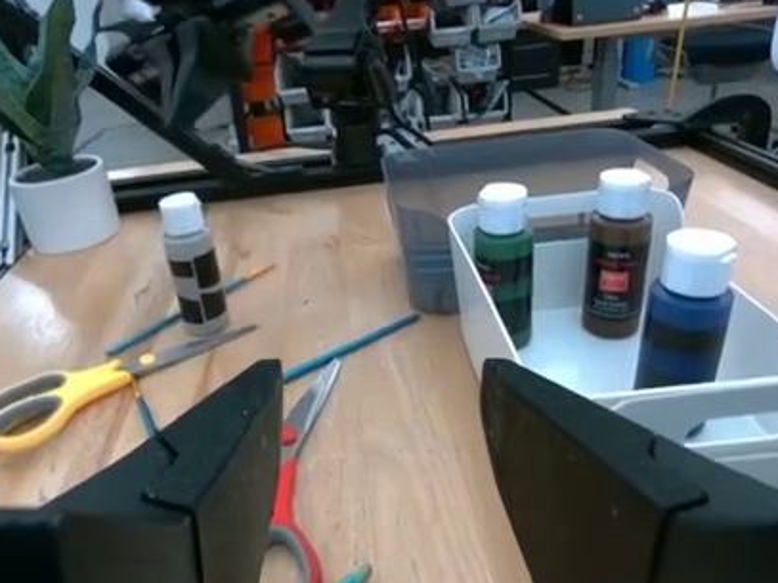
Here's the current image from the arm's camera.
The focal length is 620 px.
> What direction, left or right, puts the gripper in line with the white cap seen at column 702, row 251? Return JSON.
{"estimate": "right"}
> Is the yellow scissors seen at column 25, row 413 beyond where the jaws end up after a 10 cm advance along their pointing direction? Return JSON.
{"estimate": true}
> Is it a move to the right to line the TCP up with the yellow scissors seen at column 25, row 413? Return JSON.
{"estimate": false}
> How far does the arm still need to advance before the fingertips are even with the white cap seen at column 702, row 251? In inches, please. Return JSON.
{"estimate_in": 6.2}
